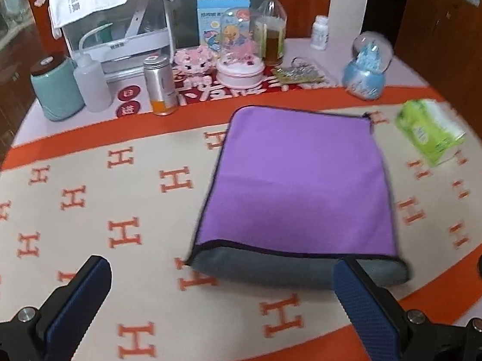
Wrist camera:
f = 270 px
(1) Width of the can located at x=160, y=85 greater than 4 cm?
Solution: Yes
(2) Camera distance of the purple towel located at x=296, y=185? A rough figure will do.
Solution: 39 cm
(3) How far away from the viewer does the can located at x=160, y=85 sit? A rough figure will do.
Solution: 45 cm
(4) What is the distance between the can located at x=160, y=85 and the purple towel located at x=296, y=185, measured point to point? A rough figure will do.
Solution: 29 cm
